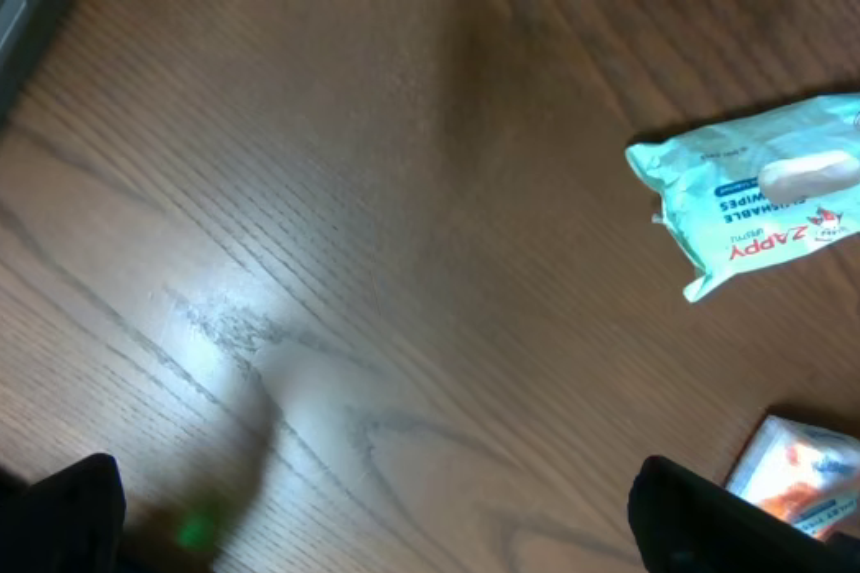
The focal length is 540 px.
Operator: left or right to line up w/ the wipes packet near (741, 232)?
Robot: Right
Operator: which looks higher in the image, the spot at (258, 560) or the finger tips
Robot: The finger tips
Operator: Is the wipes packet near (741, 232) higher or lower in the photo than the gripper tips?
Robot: Higher
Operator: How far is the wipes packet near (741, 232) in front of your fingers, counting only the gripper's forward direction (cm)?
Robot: About 15.5 cm
